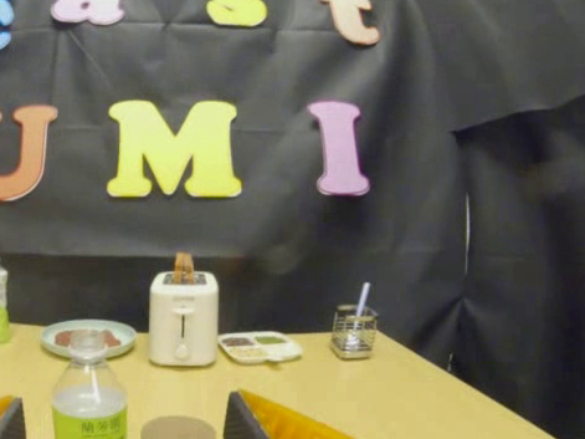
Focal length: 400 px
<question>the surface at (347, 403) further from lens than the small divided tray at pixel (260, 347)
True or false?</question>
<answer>False</answer>
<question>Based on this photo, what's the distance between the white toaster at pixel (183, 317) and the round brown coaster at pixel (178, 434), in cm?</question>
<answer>Around 26.4 cm</answer>
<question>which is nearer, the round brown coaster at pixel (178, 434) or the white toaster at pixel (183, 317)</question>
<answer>The round brown coaster</answer>
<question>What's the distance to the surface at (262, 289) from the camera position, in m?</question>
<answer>Around 0.996 m</answer>
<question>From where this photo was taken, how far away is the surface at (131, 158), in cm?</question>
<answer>Around 93.9 cm</answer>
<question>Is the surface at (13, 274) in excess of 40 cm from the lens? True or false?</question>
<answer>True</answer>
